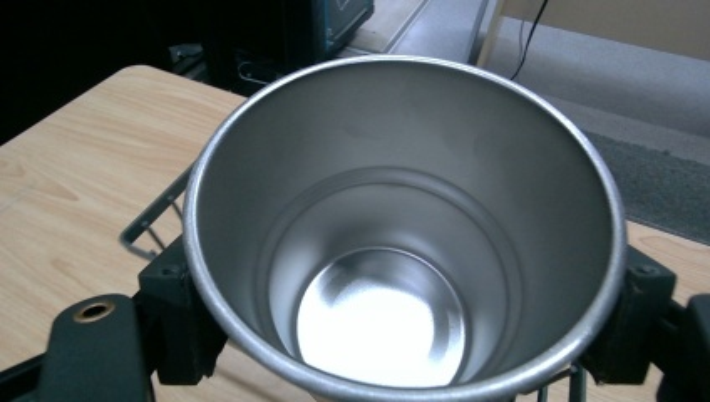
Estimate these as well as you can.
Is point column 630, row 17 nearer to the point the photo was taken from than point column 128, row 196?
(a) Yes (b) No
b
From the camera, how far is point column 699, row 268?
(a) 302 millimeters (b) 613 millimeters
a
Point column 650, row 119 — depth?
(a) 904 millimeters (b) 2377 millimeters (c) 1466 millimeters (d) 3853 millimeters
c
How far is point column 96, row 143 from where the picture was taken?
(a) 752 millimeters (b) 2905 millimeters (c) 1478 millimeters (d) 383 millimeters
d
Please tell me the depth of point column 571, row 76 as seen from the camera.
(a) 2848 millimeters (b) 1651 millimeters
b
how far away is point column 625, row 17 from the camera in this shot
(a) 1173 millimeters (b) 553 millimeters (c) 2486 millimeters (d) 5269 millimeters
a
From point column 625, row 17, how far is point column 571, row 76?
(a) 309 millimeters (b) 492 millimeters
b
